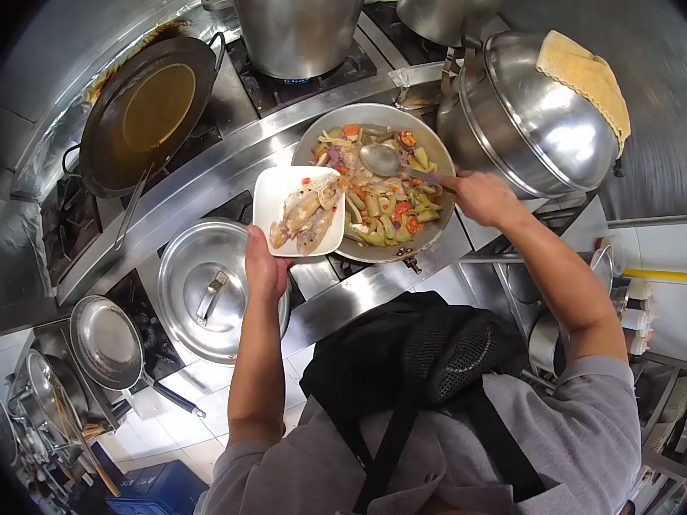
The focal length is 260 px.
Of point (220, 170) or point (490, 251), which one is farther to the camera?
point (490, 251)

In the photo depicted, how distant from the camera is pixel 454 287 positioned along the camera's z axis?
1380 millimetres

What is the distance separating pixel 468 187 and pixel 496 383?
275 millimetres

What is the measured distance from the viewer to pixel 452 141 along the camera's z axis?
0.559 metres

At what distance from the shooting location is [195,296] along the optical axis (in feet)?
1.799

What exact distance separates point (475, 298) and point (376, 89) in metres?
1.149

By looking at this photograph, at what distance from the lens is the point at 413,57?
52.8cm

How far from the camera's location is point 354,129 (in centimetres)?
56.9

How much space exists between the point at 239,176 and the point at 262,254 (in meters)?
0.328

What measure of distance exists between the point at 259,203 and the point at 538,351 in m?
1.162

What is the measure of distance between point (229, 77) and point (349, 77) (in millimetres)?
298

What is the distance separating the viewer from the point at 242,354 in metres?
0.374

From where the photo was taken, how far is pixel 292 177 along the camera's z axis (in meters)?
0.442

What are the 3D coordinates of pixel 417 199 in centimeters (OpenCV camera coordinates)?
(16.5, -13.0, 56.5)

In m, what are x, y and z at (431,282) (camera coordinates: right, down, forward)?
(0.482, 0.139, 1.398)

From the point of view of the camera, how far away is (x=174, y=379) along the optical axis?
60.8 cm

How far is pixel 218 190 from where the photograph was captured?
1.985 ft

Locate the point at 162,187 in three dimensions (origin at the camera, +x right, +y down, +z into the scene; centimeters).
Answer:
(-45.0, -17.2, 52.3)

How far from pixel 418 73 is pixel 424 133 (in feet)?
0.580

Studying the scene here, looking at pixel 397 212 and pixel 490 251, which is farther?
pixel 490 251
